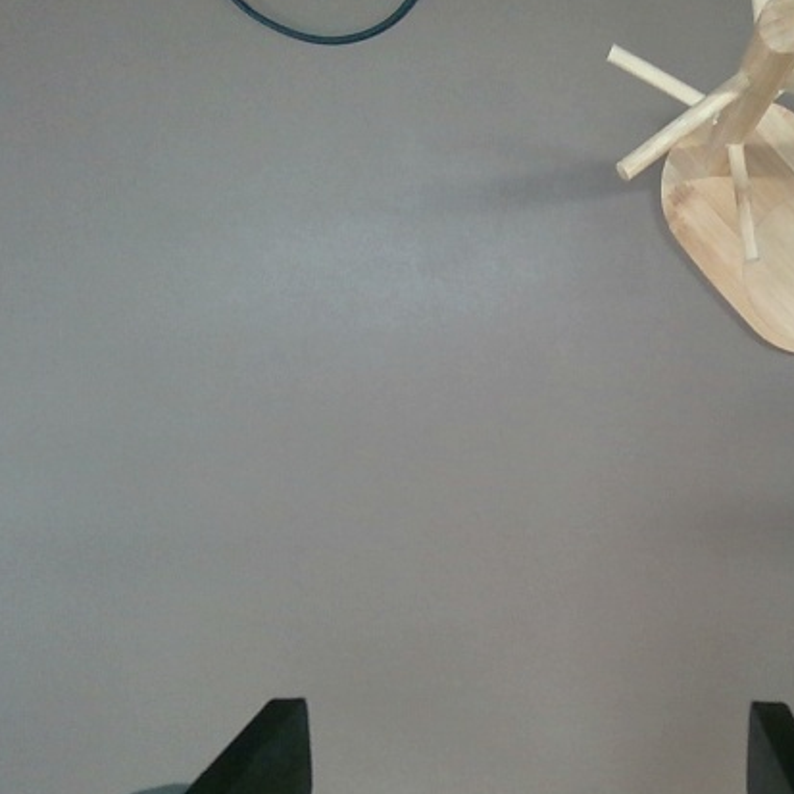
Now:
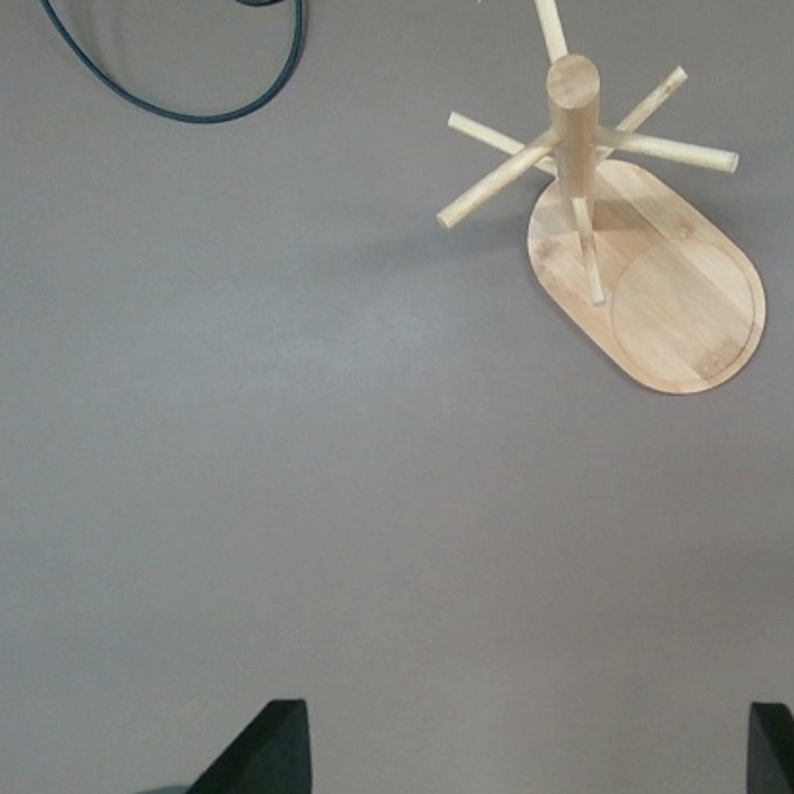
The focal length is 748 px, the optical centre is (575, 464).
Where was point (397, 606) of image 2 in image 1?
[501, 552]
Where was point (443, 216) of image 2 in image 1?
[623, 164]
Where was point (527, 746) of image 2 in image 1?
[621, 697]
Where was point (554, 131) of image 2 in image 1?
[746, 75]
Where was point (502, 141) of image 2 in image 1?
[663, 79]
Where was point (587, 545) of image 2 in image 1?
[697, 503]
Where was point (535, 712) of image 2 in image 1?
[631, 664]
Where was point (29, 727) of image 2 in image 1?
[144, 642]
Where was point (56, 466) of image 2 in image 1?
[173, 393]
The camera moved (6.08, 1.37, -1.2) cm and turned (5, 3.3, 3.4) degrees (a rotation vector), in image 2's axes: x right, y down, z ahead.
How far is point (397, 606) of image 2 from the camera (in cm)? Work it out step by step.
Match in image 1: (501, 552)
Lens distortion: small
Without the rotation = (501, 552) rotated by (-5, -3.3, -3.4) degrees = (463, 626)
Shift in x = 463 - 397 = 66 px
Pixels from centre = 463 - 575 = -112 px
Depth = (focal length * move right - pixels from centre * move ahead) / shift = (748 * 6.08 - (-112) * (-1.2)) / 66 = (4547.84 - 134.4) / 66 = 4413.44 / 66 = 66.9 cm
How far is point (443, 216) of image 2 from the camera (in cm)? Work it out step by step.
Match in image 1: (623, 164)
Lens distortion: small
Without the rotation = (623, 164) rotated by (-5, -3.3, -3.4) degrees = (564, 237)
Shift in x = 564 - 443 = 121 px
Pixels from centre = 564 - 575 = -11 px
Depth = (focal length * move right - pixels from centre * move ahead) / shift = (748 * 6.08 - (-11) * (-1.2)) / 121 = (4547.84 - 13.2) / 121 = 4534.64 / 121 = 37.5 cm
